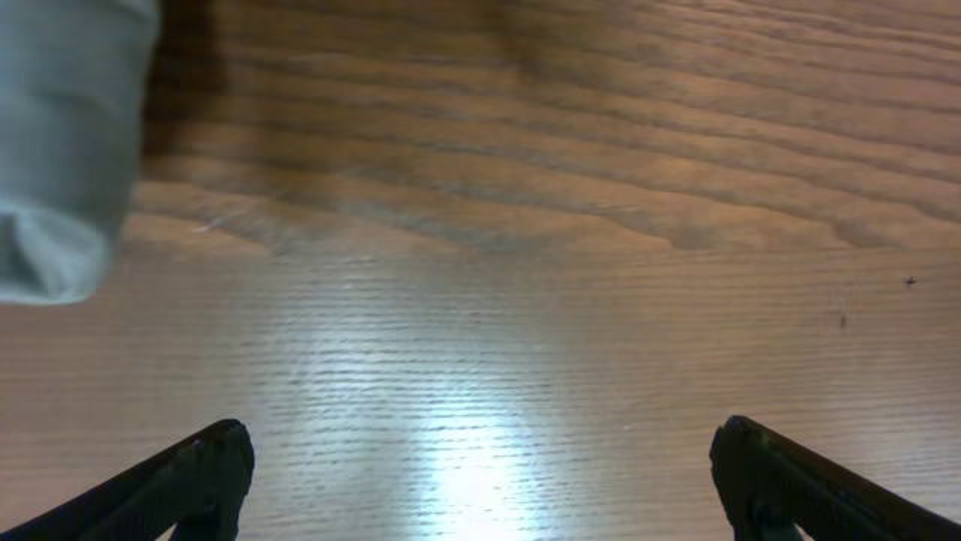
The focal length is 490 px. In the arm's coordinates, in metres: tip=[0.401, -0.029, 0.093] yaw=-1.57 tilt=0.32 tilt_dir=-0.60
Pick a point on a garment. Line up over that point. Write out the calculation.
Garment: pixel (75, 42)
Going straight down, the gripper lands at: (433, 307)
Offset right in the picture ≈ -0.081 m
Offset up in the picture ≈ 0.078 m
Picture right, in the arm's axes = (cos(yaw), sin(yaw)) = (cos(-1.57), sin(-1.57)) = (0.001, -1.000)
Picture up, in the arm's axes = (-sin(yaw), cos(yaw)) = (1.000, 0.001)
Move = offset right × picture right + offset up × picture up = -0.081 × (0.001, -1.000) + 0.078 × (1.000, 0.001) = (0.078, 0.081) m
Goal = tip + move = (0.401, -0.029) + (0.078, 0.081) = (0.479, 0.052) m
Distance to move = √(0.078² + 0.081²) = 0.112 m
Lined up already (within 0.02 m)? 0.112 ≥ 0.02, so no
